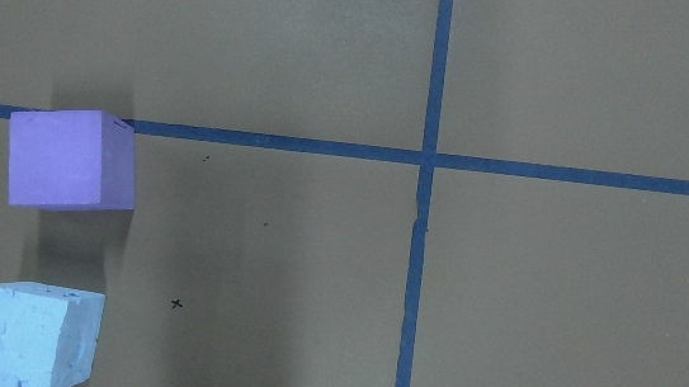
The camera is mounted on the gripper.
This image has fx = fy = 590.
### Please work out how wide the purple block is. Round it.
8 cm

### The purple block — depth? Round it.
37 cm

